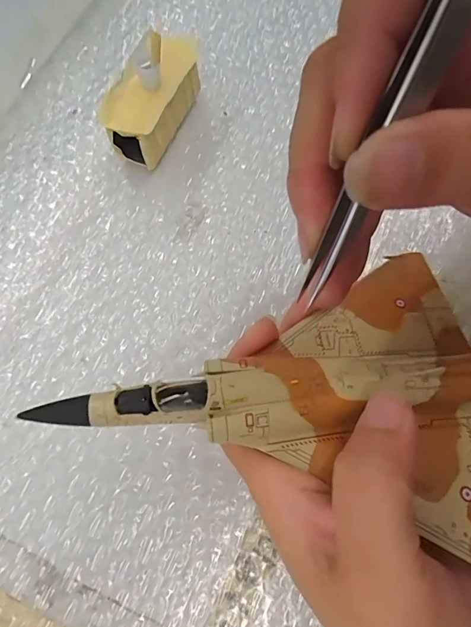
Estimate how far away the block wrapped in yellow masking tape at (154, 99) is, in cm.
22.3
